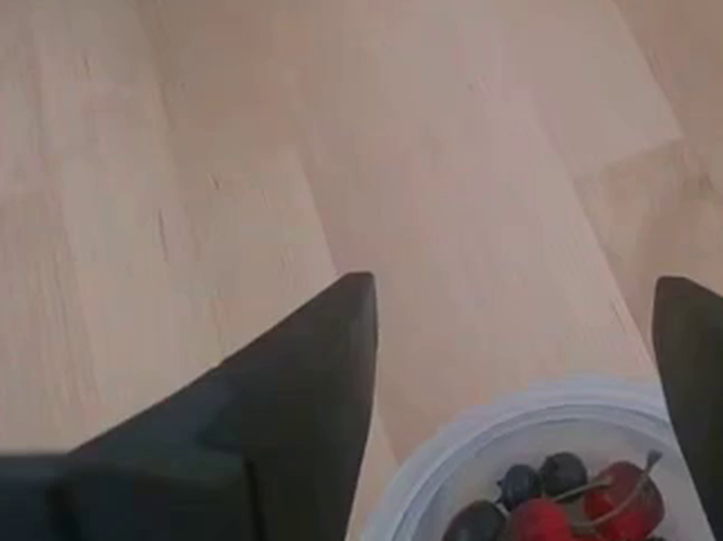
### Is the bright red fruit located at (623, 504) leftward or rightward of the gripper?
right

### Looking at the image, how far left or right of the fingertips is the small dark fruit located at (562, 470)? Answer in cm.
right: 2.3

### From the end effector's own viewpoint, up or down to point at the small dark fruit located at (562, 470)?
down

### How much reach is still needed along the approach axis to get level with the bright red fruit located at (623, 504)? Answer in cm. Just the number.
7.0

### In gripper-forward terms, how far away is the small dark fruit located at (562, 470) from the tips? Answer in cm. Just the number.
8.4

